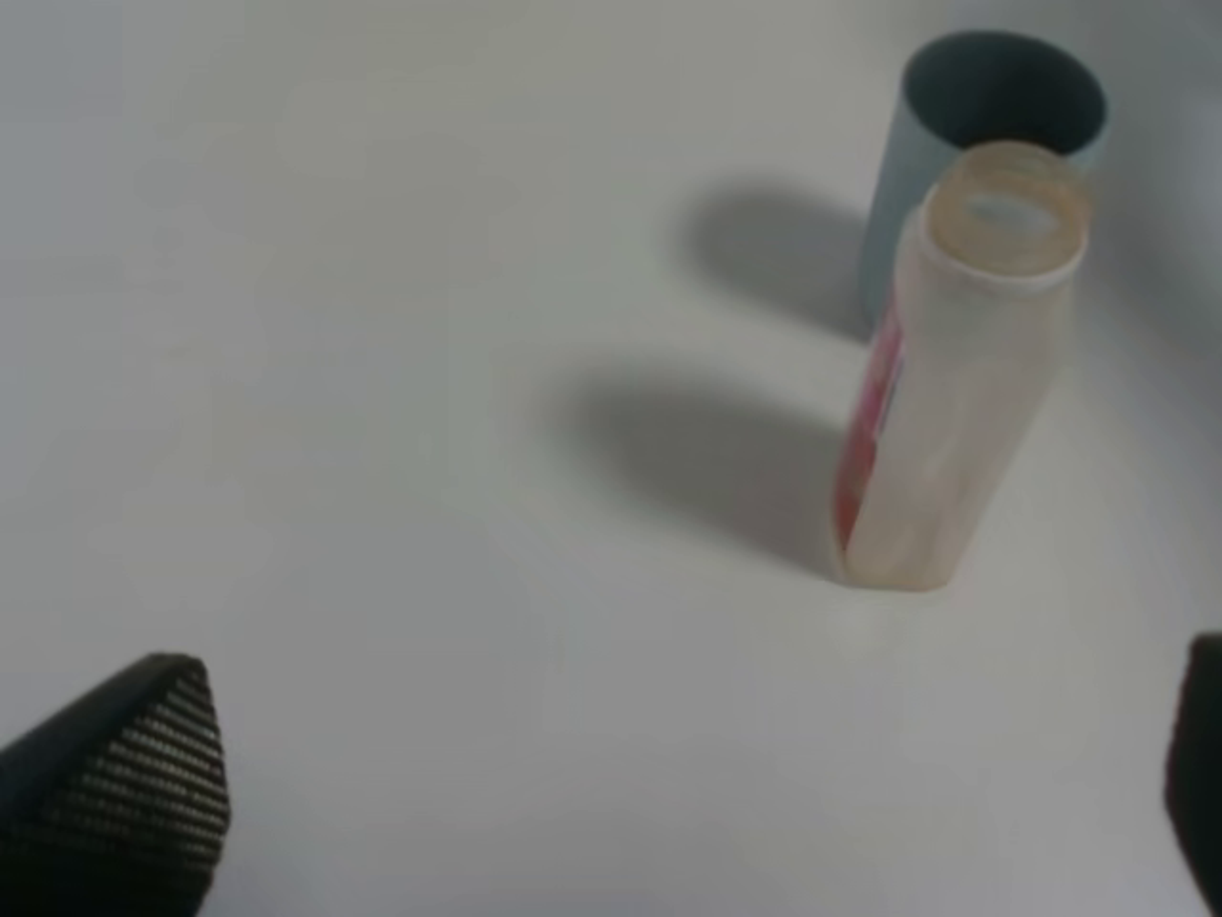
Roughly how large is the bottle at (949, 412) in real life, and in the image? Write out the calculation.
True size ~ 14.6 cm
Endpoints: (902, 587), (1023, 143)
Size in the image = sqrt((1023 - 902)**2 + (587 - 143)**2) = 460 px
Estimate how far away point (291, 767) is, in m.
0.344
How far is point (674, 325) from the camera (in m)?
0.459
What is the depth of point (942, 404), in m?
0.324
